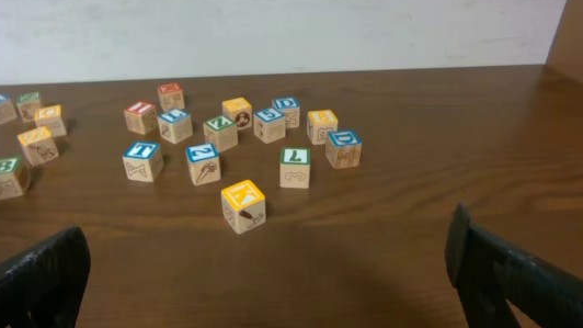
[INFO] the umbrella-marked cube near (295, 158) est. width: 2.9 cm
[INFO] deeper object, the block near (241, 196) vs the umbrella-marked cube near (295, 158): The umbrella-marked cube
